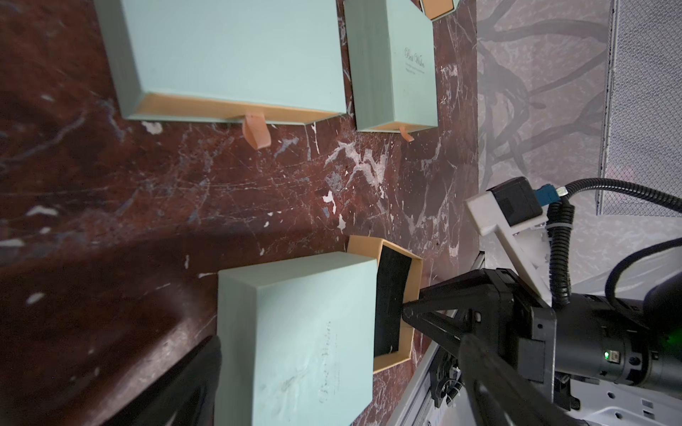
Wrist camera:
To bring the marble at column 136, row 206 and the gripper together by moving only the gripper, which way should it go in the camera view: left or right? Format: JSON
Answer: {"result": "left"}
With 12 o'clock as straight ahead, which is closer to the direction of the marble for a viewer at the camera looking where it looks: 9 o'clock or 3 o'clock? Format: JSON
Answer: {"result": "9 o'clock"}
